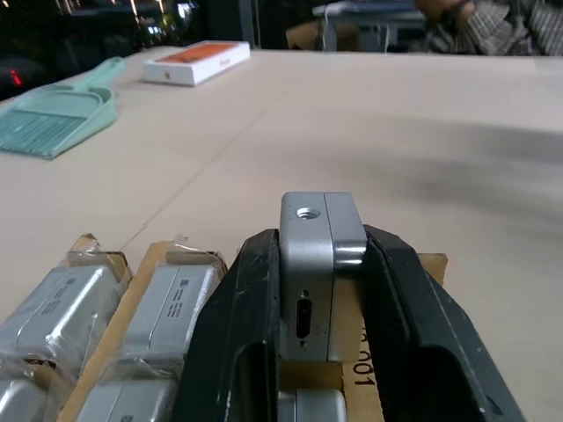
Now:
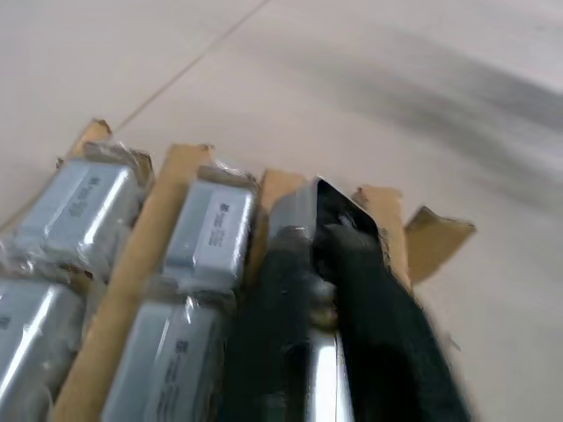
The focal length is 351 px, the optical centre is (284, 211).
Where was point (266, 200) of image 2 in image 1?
hidden
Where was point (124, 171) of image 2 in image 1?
[99, 269]
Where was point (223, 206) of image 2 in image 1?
[183, 281]
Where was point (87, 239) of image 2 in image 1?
[55, 332]
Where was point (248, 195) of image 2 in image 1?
[209, 269]
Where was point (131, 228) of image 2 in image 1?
[107, 322]
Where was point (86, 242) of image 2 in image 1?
[54, 335]
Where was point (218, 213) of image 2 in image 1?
[179, 288]
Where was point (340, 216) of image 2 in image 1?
moved
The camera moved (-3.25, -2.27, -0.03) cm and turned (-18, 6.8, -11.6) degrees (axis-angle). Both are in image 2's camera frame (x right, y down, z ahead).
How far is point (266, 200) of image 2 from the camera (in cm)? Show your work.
In image 1: hidden, so can't triangulate
Estimated depth ~ 14.0 cm
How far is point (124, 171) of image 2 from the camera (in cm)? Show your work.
In image 1: (99, 269)
Lens distortion: small
With the camera's turn undone = (99, 269) rotated by (18, -6.8, 11.6) degrees = (41, 112)
Disparity in x = 41 - 124 = -83 px
Pixels from centre = 41 - 284 = -243 px
Depth = (focal length * move right - pixels from centre * move ahead) / disparity = (351 * (-3.25) - (-243) * (-0.03)) / (-83) = (-1140.75 - 7.29) / (-83) = -1148.04 / (-83) = 13.8 cm
